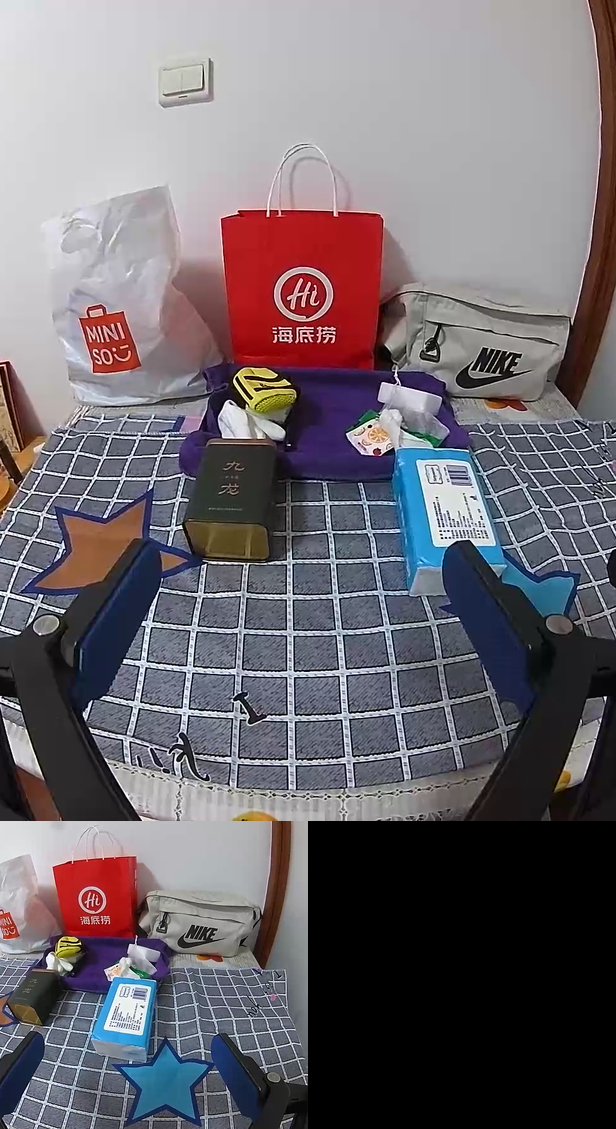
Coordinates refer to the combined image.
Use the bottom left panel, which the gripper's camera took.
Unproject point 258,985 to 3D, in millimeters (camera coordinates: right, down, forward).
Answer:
(287, 27, 491)

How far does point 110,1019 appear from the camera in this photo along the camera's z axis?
0.32m

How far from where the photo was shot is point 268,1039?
35.1cm

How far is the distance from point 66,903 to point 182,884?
14.90 inches

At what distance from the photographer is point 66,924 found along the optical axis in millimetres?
581

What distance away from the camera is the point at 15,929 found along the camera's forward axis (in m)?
0.49

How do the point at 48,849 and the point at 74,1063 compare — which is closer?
the point at 74,1063

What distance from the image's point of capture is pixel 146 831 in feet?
1.66

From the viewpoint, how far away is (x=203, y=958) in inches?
22.99

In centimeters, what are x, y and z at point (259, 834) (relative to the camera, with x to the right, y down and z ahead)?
(38.5, -47.6, 48.4)

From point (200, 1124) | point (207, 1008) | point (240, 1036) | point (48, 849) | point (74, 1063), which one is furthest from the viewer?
point (48, 849)

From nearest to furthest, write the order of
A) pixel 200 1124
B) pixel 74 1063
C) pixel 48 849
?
pixel 200 1124 → pixel 74 1063 → pixel 48 849

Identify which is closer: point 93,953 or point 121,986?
point 121,986

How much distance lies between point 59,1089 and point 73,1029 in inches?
5.09

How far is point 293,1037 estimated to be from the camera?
0.34 m

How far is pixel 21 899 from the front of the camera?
442 mm

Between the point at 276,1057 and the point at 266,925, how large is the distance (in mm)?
521

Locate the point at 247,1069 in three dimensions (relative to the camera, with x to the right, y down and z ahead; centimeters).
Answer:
(4.3, 4.2, 7.5)

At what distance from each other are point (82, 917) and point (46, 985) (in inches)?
10.84

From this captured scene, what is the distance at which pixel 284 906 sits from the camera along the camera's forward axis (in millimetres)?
559

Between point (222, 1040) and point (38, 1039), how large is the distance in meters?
0.10

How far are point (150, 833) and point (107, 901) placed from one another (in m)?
0.27

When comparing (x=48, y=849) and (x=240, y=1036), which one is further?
(x=48, y=849)
